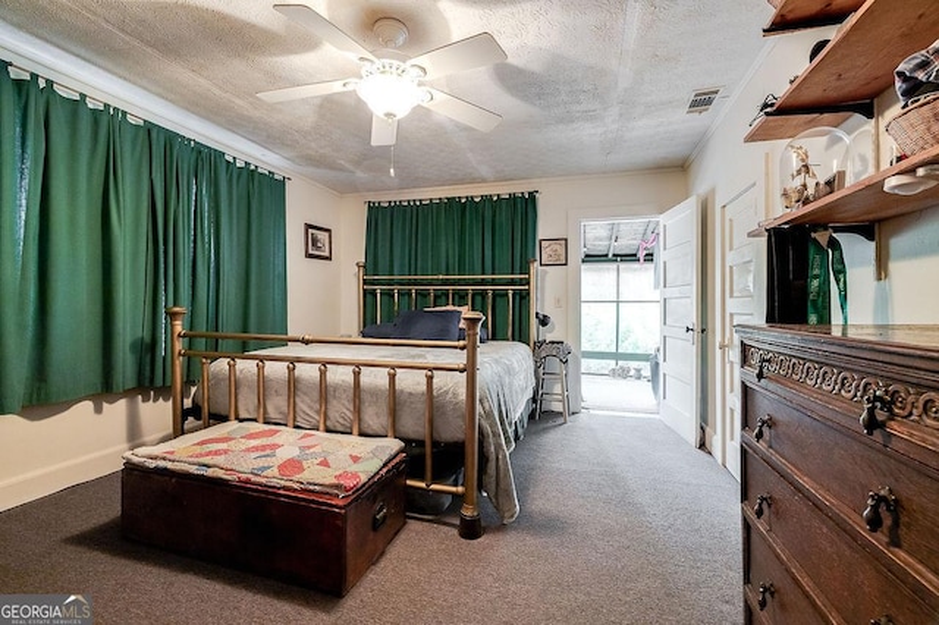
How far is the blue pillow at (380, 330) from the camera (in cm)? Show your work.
Opposite edges: (361, 330), (396, 330)
True size ≈ 32.9 cm
Apparent size = 396 - 361 = 35 px
Focal length ≈ 390 px
Distance = focal length · true size / apparent size = 390 · 32.9 / 35 = 366.6 cm
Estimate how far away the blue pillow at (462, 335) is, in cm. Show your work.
Opposite edges: (458, 334), (488, 334)
True size ≈ 29.8 cm
Apparent size = 488 - 458 = 30 px
Distance = focal length · true size / apparent size = 390 · 29.8 / 30 = 387.4 cm
